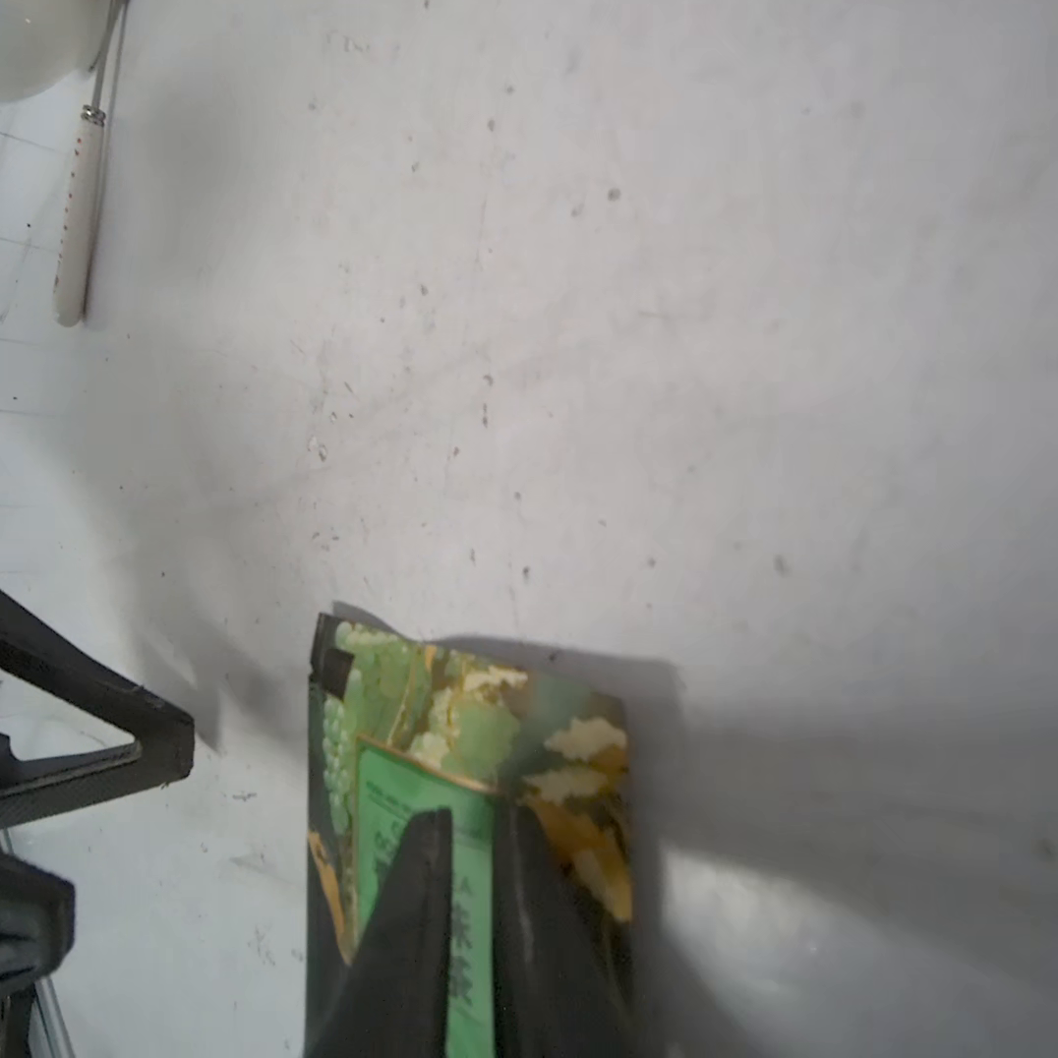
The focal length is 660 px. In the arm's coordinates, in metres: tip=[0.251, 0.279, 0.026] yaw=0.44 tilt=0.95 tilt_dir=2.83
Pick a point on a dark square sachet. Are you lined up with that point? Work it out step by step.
Dark square sachet: at (473, 726)
Going straight down, the gripper lands at: (505, 832)
Error right in the image ≈ -0.007 m
Error up in the image ≈ 0.013 m
Image right, in the arm's axes = (cos(yaw), sin(yaw)) = (cos(0.44), sin(0.44)) = (0.905, 0.426)
Image up, in the arm's axes = (-sin(yaw), cos(yaw)) = (-0.426, 0.905)
Move = error right × image right + error up × image up = -0.007 × (0.905, 0.426) + 0.013 × (-0.426, 0.905) = (-0.012, 0.009) m
Target = tip + move = (0.251, 0.279) + (-0.012, 0.009) = (0.239, 0.288) m
Distance to move = √((-0.012)² + 0.009²) = 0.015 m
Lined up (within 0.02 m)? 0.015 < 0.02, so yes
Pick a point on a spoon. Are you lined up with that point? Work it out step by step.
Spoon: at (80, 214)
Going straight down, the gripper lands at: (505, 832)
Error right in the image ≈ -0.242 m
Error up in the image ≈ 0.175 m
Image right, in the arm's axes = (cos(yaw), sin(yaw)) = (cos(0.44), sin(0.44)) = (0.905, 0.426)
Image up, in the arm's axes = (-sin(yaw), cos(yaw)) = (-0.426, 0.905)
Move = error right × image right + error up × image up = -0.242 × (0.905, 0.426) + 0.175 × (-0.426, 0.905) = (-0.294, 0.055) m
Target = tip + move = (0.251, 0.279) + (-0.294, 0.055) = (-0.043, 0.334) m
Distance to move = √((-0.294)² + 0.055²) = 0.299 m
Lined up (within 0.02 m)? 0.299 ≥ 0.02, so no
